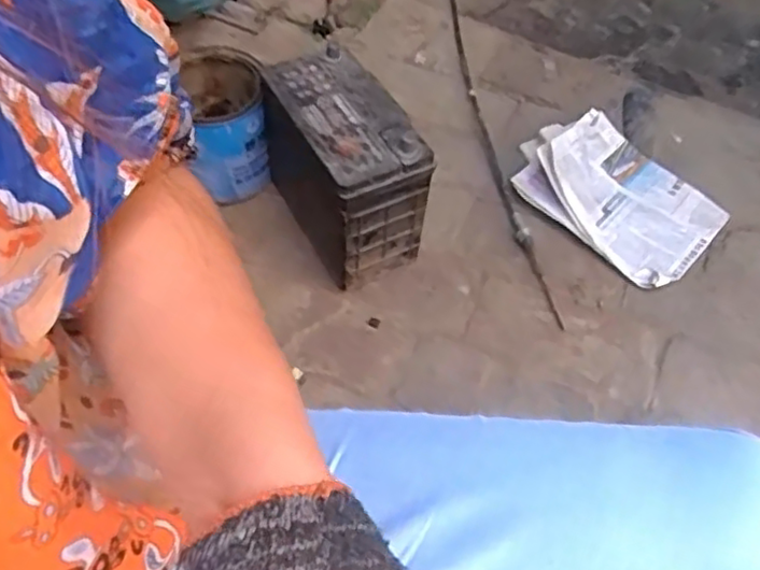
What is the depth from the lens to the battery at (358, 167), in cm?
91.5
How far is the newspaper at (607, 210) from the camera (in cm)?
99.9
